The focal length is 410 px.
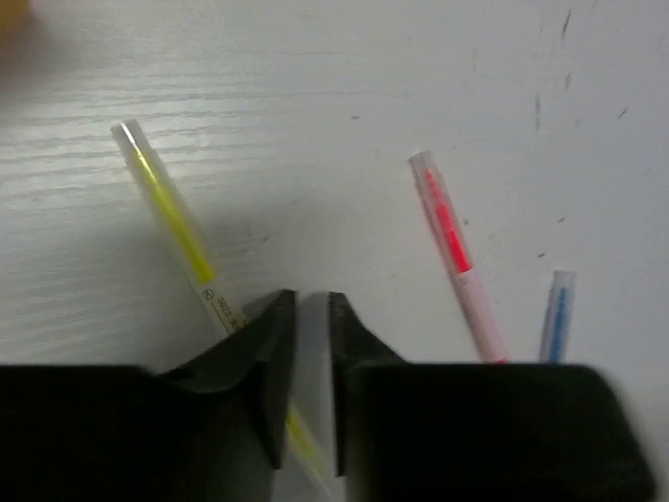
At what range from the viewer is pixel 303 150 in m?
0.147

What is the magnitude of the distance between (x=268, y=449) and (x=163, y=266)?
7.3 centimetres

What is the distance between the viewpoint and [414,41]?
0.159 meters

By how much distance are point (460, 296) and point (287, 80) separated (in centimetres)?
11.5

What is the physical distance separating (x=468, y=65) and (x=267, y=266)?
11.9cm

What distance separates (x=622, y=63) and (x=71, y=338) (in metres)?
0.275

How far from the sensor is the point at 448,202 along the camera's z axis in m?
0.169

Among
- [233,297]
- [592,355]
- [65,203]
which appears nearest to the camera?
[65,203]

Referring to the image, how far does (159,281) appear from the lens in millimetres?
133

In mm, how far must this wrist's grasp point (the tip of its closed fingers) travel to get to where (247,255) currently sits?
28

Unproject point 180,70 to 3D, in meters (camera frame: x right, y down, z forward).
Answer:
(-0.046, -0.058, 0.128)

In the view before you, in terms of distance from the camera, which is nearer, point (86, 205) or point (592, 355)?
point (86, 205)

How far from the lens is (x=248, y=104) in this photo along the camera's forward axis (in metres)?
0.138

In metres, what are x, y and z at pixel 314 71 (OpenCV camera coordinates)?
(-0.004, -0.065, 0.145)

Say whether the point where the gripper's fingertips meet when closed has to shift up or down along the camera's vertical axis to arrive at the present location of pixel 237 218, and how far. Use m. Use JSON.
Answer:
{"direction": "up", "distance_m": 0.029}

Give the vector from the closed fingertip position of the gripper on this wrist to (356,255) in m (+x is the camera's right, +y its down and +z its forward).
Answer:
(0.017, -0.016, 0.011)

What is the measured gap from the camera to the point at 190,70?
0.129 meters

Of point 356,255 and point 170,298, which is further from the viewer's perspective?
point 356,255

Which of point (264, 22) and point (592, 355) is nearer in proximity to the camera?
point (264, 22)

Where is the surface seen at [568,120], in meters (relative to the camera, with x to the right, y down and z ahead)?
(0.118, -0.065, 0.198)

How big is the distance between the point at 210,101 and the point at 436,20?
0.319 ft

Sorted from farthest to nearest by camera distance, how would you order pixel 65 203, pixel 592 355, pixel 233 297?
pixel 592 355
pixel 233 297
pixel 65 203

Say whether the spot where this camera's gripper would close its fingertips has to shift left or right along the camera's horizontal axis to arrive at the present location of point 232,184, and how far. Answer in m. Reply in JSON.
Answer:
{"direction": "left", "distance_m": 0.026}

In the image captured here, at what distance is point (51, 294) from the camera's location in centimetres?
12.2

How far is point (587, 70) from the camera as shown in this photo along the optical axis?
0.655 feet

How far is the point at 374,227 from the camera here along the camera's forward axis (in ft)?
0.531

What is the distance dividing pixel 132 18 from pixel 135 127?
0.032 m
